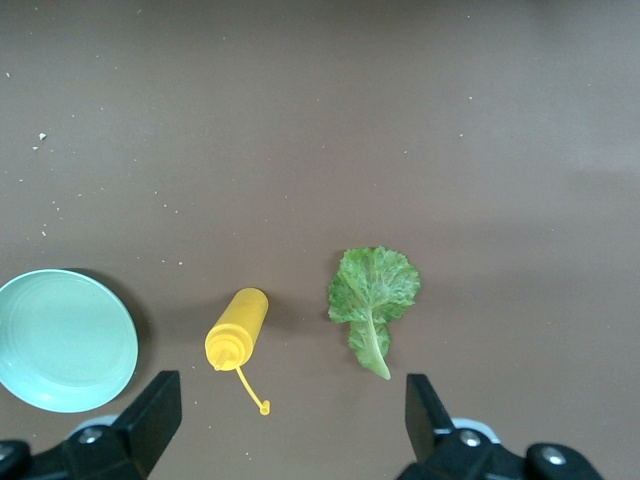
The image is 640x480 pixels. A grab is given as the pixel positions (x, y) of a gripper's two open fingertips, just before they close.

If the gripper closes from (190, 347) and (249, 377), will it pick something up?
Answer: No

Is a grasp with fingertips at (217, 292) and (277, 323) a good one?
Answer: No

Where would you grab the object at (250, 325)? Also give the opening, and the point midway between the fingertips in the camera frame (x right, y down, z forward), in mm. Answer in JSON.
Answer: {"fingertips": [[200, 326], [261, 355]], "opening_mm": 67, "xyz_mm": [-92, 100, 388]}

